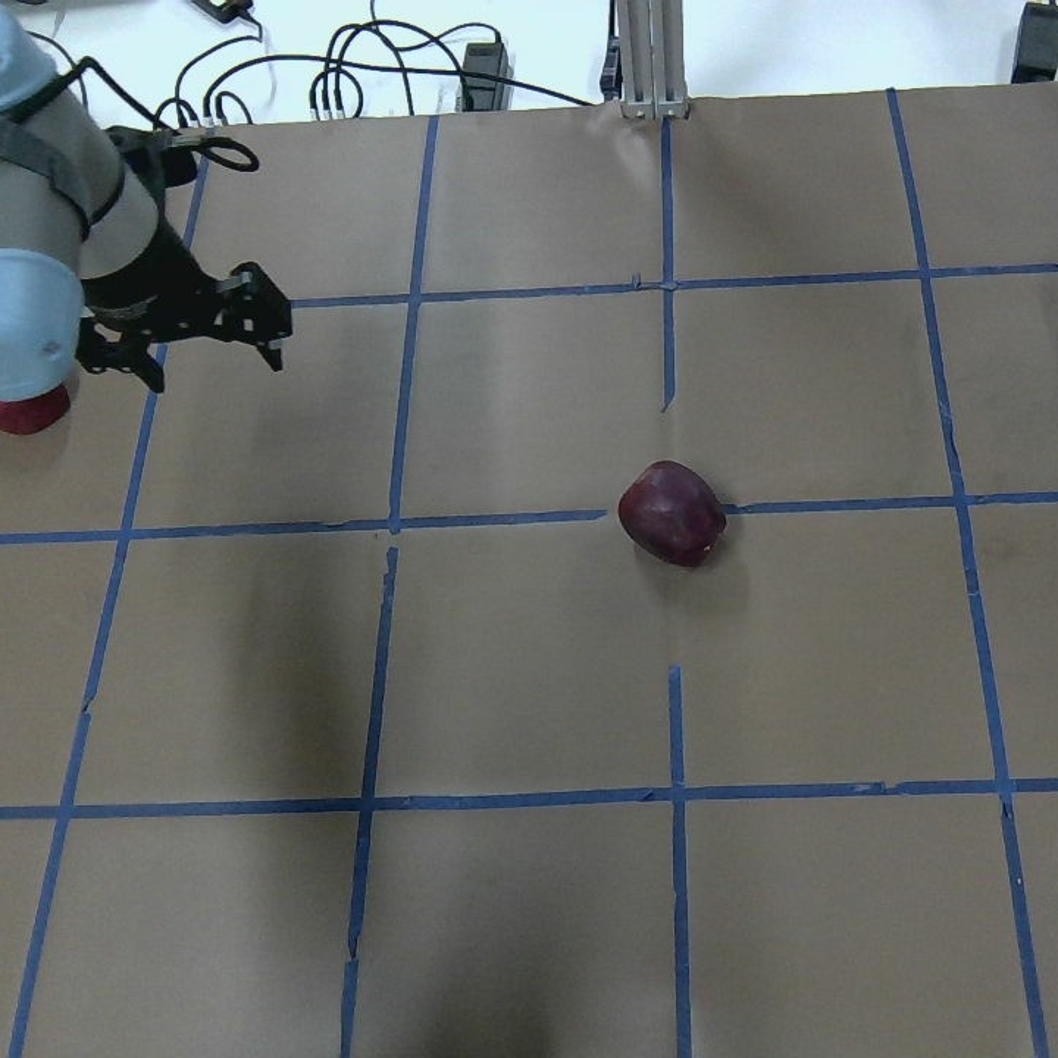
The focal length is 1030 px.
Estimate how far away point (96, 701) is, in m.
0.840
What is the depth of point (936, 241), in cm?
98.6
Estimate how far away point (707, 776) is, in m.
0.793
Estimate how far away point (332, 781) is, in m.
0.804
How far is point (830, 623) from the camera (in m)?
0.833
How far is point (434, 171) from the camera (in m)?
1.054
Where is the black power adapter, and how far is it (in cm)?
(1039, 36), 115.8 cm
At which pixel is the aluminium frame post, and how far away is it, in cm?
(653, 78), 102.2 cm
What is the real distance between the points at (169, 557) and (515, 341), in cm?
36.2
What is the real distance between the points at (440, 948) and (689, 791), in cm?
21.5
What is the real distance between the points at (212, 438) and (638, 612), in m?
0.430
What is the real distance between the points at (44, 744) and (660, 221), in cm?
71.4
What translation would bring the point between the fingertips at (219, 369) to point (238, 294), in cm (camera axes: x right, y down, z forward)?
4.9, -3.9, -8.5
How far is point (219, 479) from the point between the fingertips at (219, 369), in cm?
16.1
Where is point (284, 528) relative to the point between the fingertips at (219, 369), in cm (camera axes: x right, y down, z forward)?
1.2, 12.3, 10.7
